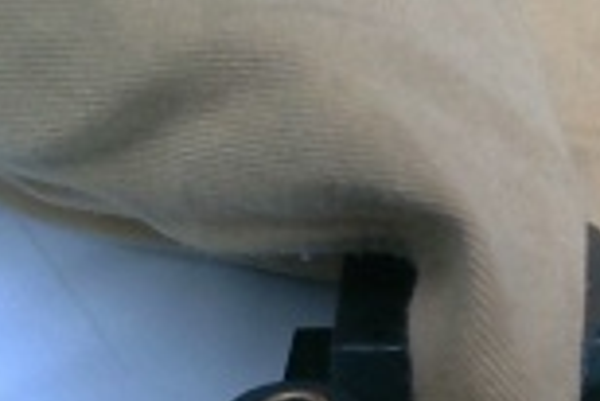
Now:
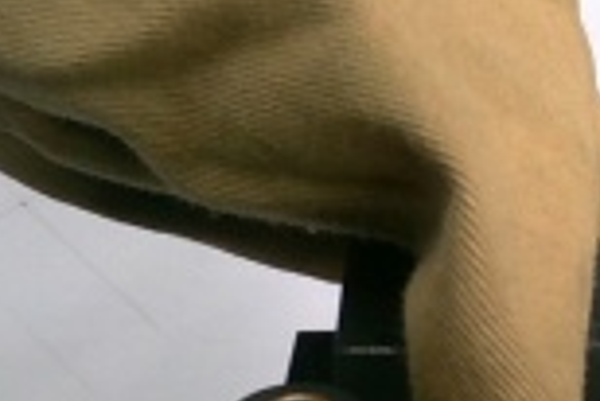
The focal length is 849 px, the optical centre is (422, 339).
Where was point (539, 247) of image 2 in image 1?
moved
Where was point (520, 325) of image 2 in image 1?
moved
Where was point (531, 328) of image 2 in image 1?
moved
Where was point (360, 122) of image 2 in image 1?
moved
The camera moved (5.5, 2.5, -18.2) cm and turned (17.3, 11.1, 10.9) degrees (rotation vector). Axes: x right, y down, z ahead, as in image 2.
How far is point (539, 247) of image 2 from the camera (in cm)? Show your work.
Match in image 1: it moved, so can't triangulate
Depth by eye ≈ 8.7 cm
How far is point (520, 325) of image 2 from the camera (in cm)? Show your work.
Match in image 1: it moved, so can't triangulate
Depth by eye ≈ 8.2 cm
